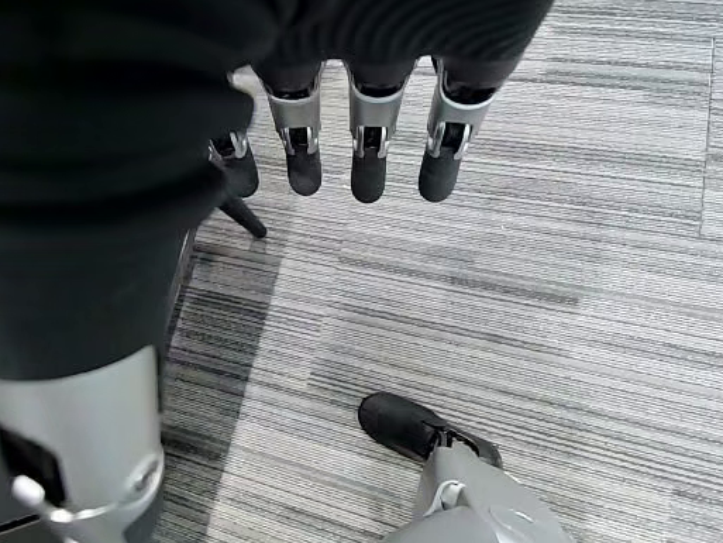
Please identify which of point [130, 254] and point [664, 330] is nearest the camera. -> point [130, 254]
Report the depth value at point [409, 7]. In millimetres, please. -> 75 millimeters
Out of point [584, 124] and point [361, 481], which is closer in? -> point [361, 481]
